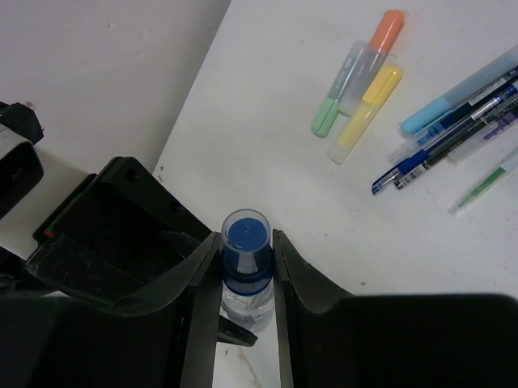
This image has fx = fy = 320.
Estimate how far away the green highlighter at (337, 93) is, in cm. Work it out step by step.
Actual size ≈ 12.2 cm
Edge pixels: (315, 135), (364, 43)
Size in pixels = √((364 − 315)² + (135 − 43)²) = 104 px
Distance = focal length × actual size ÷ size in pixels = 320 × 12.2 ÷ 104 = 37.5 cm
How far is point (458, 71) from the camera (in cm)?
30.1
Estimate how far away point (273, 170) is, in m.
0.459
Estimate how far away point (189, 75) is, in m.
0.705
